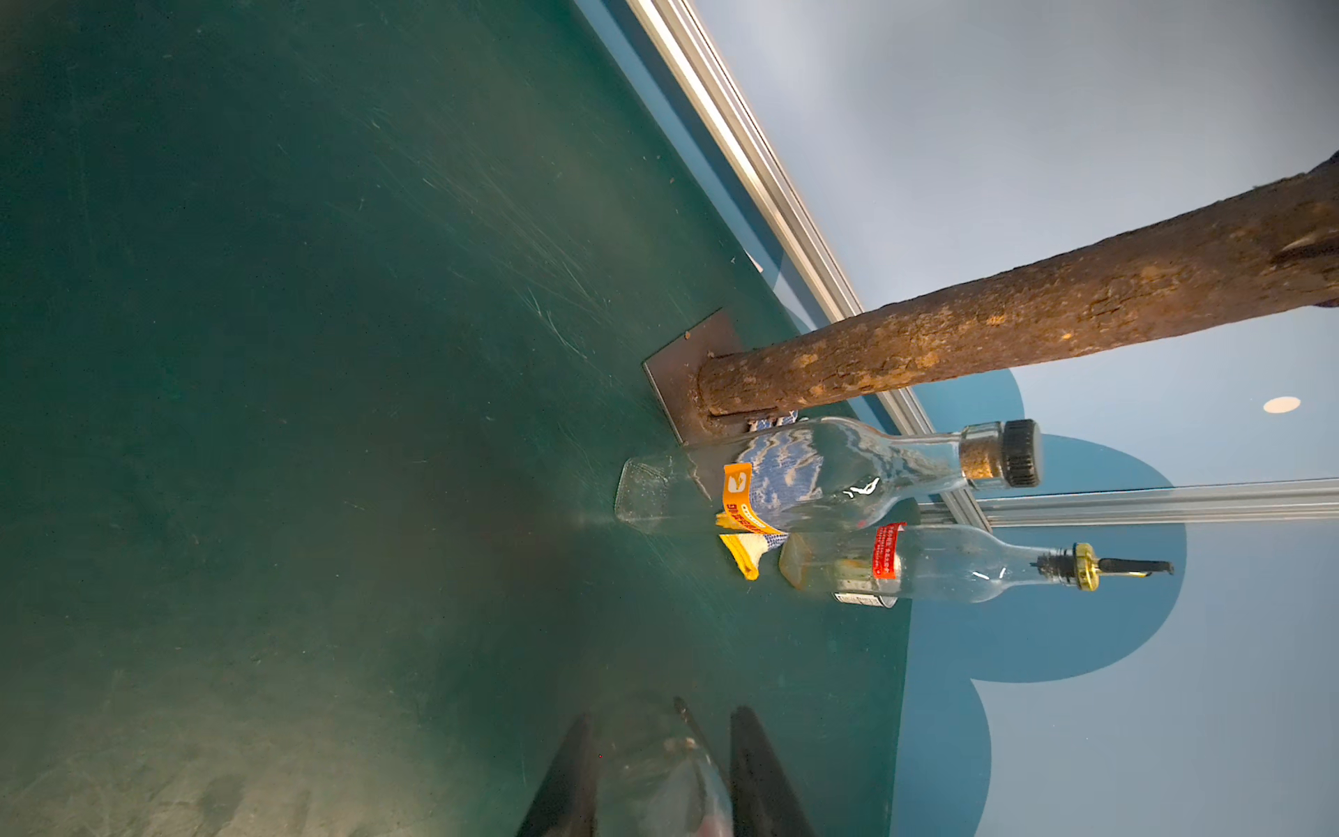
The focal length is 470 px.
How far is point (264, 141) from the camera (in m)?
0.246
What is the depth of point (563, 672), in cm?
33.2
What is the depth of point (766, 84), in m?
0.427
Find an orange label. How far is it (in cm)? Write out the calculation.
Location: (736, 498)
Endpoints: (727, 465), (759, 534)
Size in pixels = √((759 - 727)² + (534 - 465)²) = 76 px
Real size ≈ 4.4 cm
Depth = focal length × real size / size in pixels = 470 × 4.4 / 76 = 27.2 cm
